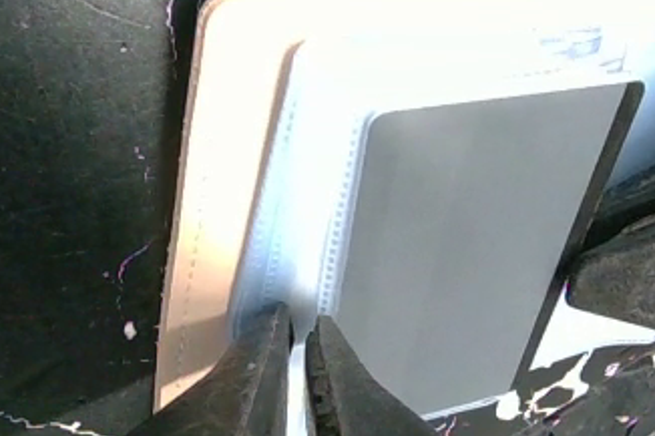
<question>To centre the card holder at 222,159 in the next shot, should the wrist yaw left or right?</question>
<answer>left</answer>
<question>Sorting detections by x ascending, would the card holder at 222,159 come before or after an object sitting exactly at the image centre?</question>
<answer>before</answer>
